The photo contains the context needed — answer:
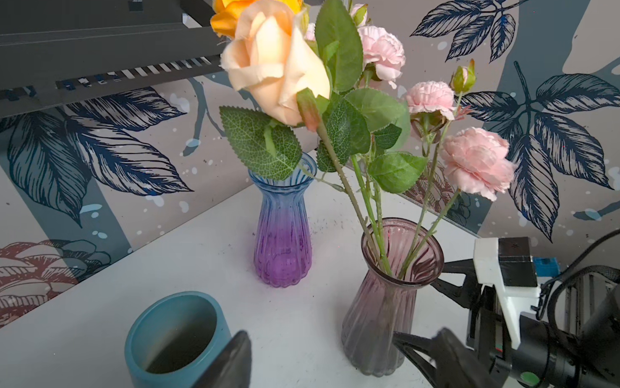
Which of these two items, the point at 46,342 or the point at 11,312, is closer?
the point at 46,342

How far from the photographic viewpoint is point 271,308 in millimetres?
505

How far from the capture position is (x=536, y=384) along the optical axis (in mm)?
250

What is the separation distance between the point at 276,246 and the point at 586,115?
584 millimetres

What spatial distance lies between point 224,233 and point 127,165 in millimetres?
208

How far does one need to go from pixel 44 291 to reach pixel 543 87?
3.022ft

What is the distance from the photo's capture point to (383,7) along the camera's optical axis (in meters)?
0.611

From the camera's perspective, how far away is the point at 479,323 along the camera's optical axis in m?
0.269

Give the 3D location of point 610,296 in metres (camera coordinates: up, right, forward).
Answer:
(-0.078, 0.244, 0.206)

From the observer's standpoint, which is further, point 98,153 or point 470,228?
point 470,228

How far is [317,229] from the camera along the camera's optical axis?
64.3cm

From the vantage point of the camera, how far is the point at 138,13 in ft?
1.322

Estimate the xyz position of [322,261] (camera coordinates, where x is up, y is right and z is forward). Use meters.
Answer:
(-0.126, 0.029, 0.578)

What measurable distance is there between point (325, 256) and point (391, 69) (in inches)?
15.46

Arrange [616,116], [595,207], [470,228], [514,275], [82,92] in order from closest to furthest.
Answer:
[514,275] < [82,92] < [616,116] < [595,207] < [470,228]

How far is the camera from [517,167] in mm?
562

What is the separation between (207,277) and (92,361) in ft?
0.572

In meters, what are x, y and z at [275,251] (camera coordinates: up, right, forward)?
(-0.088, -0.054, 0.482)

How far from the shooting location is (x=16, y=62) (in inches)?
10.21

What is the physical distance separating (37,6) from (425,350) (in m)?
0.530

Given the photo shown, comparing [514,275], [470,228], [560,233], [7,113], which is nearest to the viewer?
[514,275]

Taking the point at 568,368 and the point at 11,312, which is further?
the point at 11,312

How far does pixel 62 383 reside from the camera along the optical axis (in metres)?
0.426
